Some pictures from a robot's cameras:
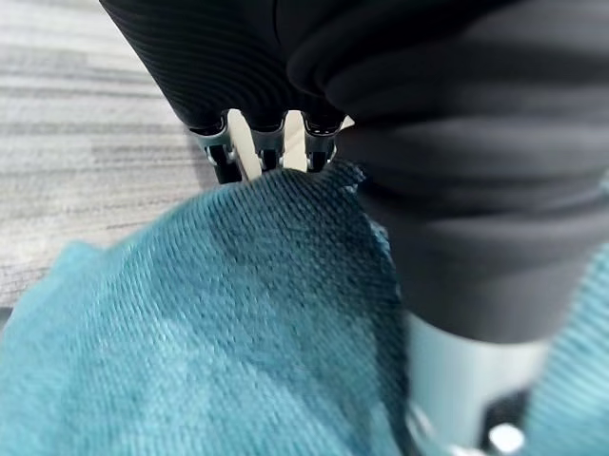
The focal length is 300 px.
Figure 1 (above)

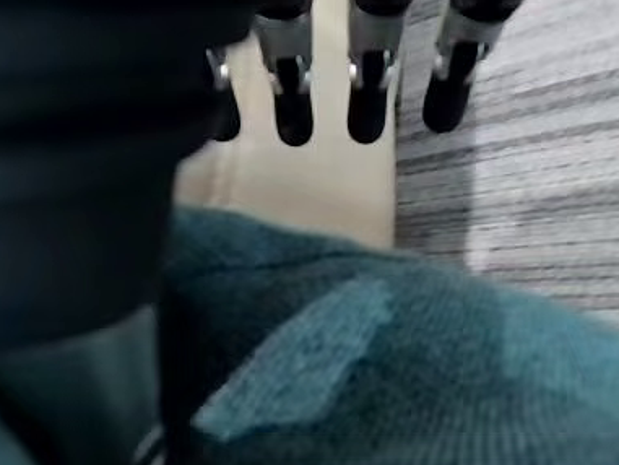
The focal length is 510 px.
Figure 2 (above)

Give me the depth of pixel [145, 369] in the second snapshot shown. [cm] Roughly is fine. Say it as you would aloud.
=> seven centimetres
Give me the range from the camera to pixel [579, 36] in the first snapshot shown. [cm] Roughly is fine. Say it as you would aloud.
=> four centimetres
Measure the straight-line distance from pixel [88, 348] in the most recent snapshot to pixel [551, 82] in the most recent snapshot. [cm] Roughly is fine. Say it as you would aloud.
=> forty-four centimetres
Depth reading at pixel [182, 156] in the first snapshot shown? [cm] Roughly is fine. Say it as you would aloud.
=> forty-two centimetres
